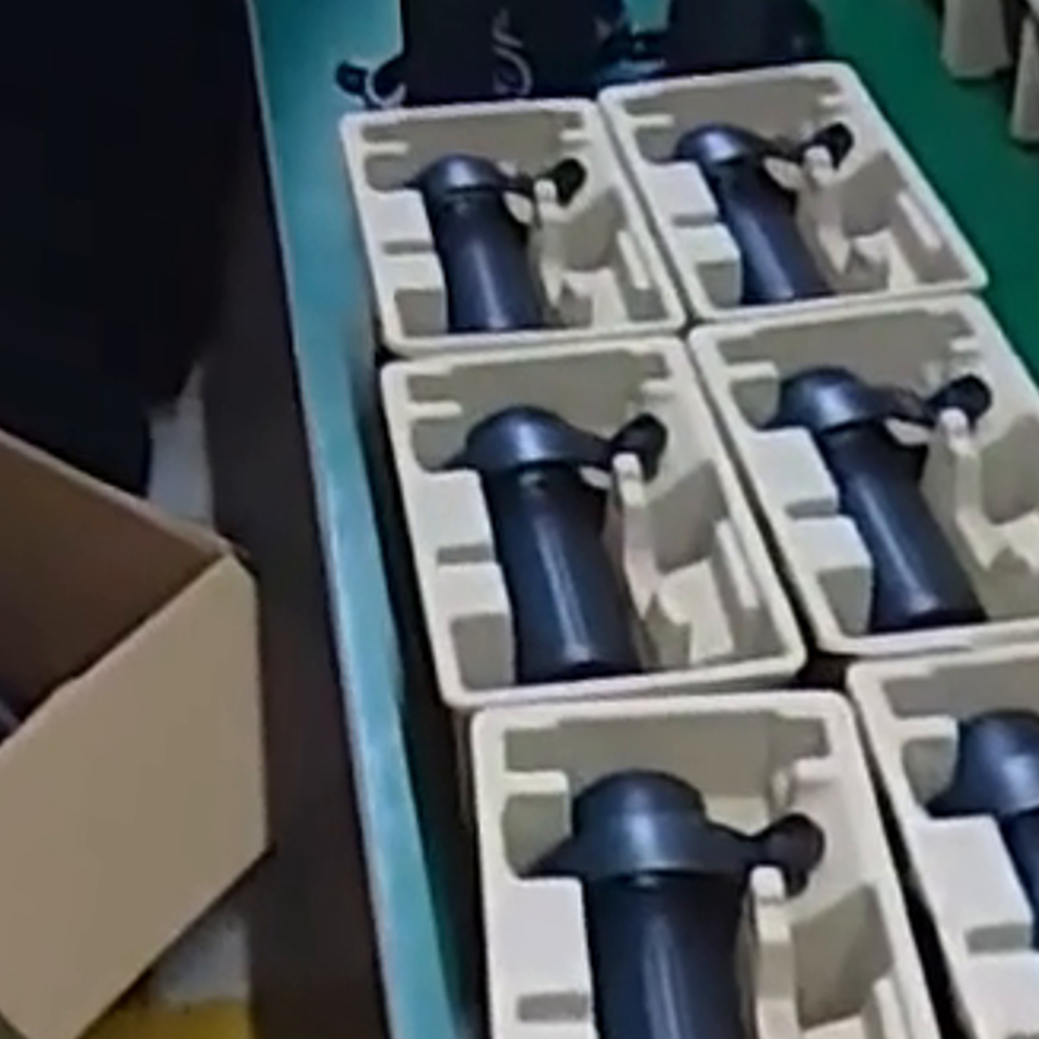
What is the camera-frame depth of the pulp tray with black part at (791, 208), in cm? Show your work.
Edges: (599, 102), (983, 287)
Physical span across the view ≈ 22.2 cm
Span in pixels = √((983 − 599)² + (287 − 102)²) = 426 px
Focal length ≈ 2090 px
Distance from the camera = focal length × physical span / span in pixels = 2090 × 22.2 / 426 = 108.9 cm
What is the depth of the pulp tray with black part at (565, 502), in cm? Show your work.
Edges: (382, 368), (803, 667)
Physical span across the view ≈ 22.1 cm
Span in pixels = √((803 − 382)² + (667 − 368)²) = 516 px
Distance from the camera = focal length × physical span / span in pixels = 2090 × 22.1 / 516 = 89.5 cm
